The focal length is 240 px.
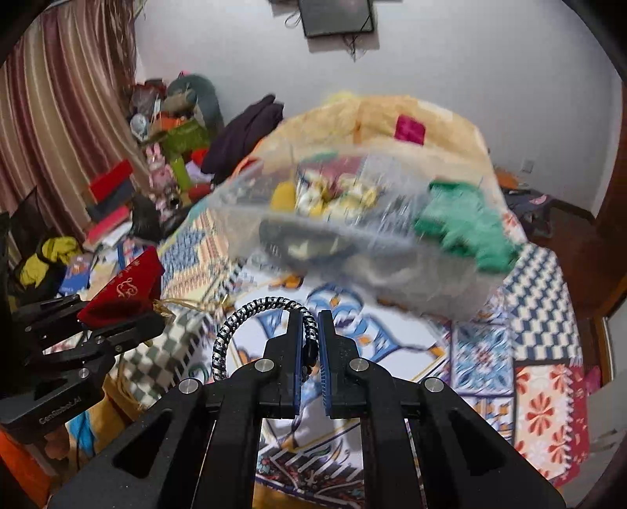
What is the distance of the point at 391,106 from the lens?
565 millimetres

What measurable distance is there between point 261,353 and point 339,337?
106 millimetres

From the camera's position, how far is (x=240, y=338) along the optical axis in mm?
191

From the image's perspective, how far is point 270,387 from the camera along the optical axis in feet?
0.233

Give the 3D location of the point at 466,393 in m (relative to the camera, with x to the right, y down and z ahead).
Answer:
(0.120, 0.100, 0.131)

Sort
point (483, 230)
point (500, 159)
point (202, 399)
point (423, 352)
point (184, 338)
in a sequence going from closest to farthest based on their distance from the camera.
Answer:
point (202, 399)
point (483, 230)
point (423, 352)
point (184, 338)
point (500, 159)

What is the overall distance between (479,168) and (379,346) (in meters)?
0.602

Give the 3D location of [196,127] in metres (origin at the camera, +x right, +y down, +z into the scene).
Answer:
(-0.770, -0.930, 1.391)

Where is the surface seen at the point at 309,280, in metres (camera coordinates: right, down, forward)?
(0.003, 0.019, 0.229)

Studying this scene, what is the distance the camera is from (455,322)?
0.572 ft

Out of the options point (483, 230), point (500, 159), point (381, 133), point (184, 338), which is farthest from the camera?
point (500, 159)

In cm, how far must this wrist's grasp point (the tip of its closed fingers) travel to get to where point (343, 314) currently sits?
7.6

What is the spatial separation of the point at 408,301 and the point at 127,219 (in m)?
0.994

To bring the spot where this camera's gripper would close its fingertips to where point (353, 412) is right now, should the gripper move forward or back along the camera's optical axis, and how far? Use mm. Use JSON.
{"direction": "back", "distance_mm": 64}

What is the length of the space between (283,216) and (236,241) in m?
0.077

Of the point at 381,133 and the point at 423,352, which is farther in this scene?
the point at 381,133

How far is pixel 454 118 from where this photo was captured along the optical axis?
21.39 inches

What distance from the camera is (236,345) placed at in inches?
7.39

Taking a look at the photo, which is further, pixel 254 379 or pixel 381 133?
pixel 381 133

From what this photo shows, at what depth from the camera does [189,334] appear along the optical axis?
197mm

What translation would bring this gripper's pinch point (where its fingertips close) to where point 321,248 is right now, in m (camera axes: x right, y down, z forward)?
(0.011, -0.045, 0.057)

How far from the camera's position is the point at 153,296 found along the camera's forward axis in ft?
0.475

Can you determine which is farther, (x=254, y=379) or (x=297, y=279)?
(x=297, y=279)

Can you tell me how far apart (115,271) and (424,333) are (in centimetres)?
81.4

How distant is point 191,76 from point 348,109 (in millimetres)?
1466

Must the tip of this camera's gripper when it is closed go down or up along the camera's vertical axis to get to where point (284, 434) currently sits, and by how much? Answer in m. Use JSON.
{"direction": "down", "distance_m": 0.082}

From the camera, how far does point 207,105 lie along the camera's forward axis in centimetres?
135.5
